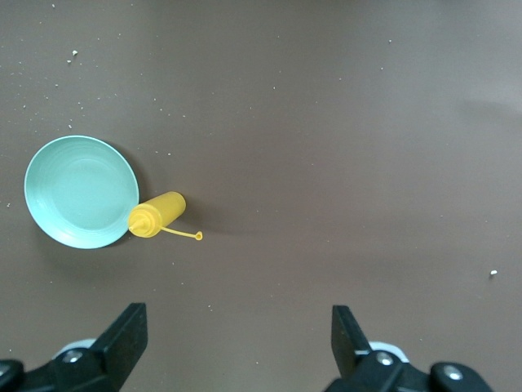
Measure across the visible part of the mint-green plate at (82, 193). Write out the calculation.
Real span ≈ 19.6 cm
Edges: (60, 241), (100, 140)
Span in the image = √((100 − 60)² + (241 − 140)²) = 109 px
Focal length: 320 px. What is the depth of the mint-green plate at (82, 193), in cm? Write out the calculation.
Depth = focal length × real span / span in the image = 320 × 19.6 / 109 = 57.5 cm
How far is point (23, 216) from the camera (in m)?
0.574
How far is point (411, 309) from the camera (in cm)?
60.7
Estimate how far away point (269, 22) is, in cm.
52.2
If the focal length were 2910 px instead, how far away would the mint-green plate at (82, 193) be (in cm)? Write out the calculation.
Depth = focal length × real span / span in the image = 2910 × 19.6 / 109 = 523.3 cm
